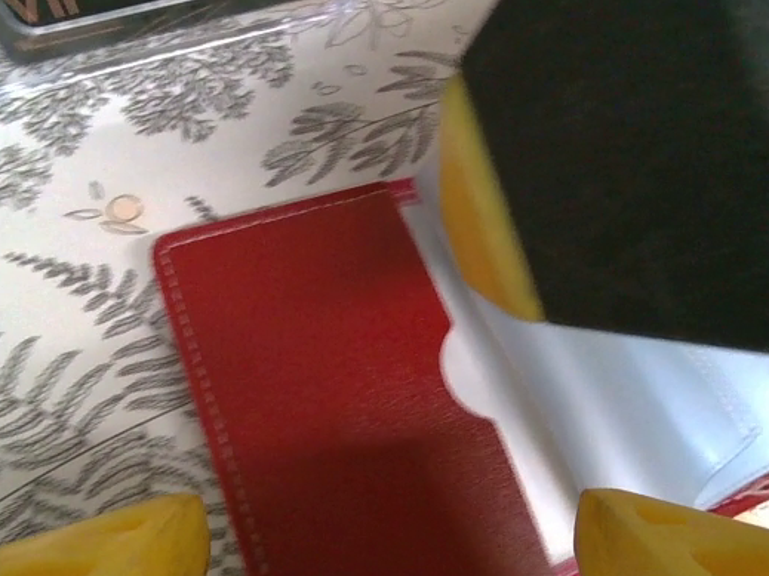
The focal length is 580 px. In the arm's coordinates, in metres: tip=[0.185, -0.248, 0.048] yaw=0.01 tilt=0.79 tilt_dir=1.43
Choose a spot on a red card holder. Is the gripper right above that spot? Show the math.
Red card holder: at (388, 538)
Where the gripper would land: (372, 513)
Error right in the image ≈ 0.004 m
Error up in the image ≈ -0.005 m
Image right, in the arm's axes = (cos(yaw), sin(yaw)) = (cos(0.01), sin(0.01)) = (1.000, 0.010)
Image up, in the arm's axes = (-sin(yaw), cos(yaw)) = (-0.010, 1.000)
Move = error right × image right + error up × image up = 0.004 × (1.000, 0.010) + (-0.005) × (-0.010, 1.000) = (0.004, -0.005) m
New position = tip + move = (0.185, -0.248) + (0.004, -0.005) = (0.189, -0.253) m
Distance to move = √(0.004² + (-0.005)²) = 0.006 m
Lined up (within 0.02 m)? 0.006 < 0.02, so yes
